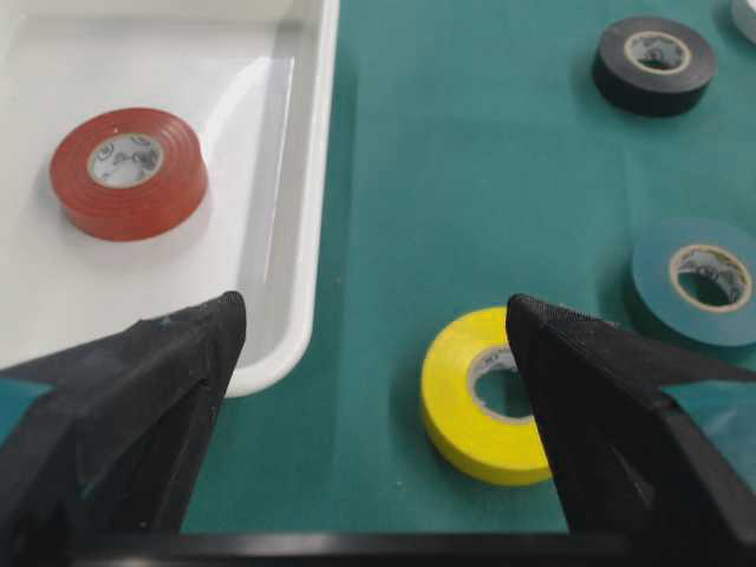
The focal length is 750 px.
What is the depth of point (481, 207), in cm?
38.9
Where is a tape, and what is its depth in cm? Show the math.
Position in the image: (494, 448)
Edge pixels: (452, 323), (497, 483)
Apparent size = √((497 − 452)² + (483 − 323)²) = 166 px
Actual size ≈ 6.9 cm
Depth = focal length × actual size / apparent size = 750 × 6.9 / 166 = 31.2 cm
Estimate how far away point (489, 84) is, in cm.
44.0
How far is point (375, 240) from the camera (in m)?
0.376
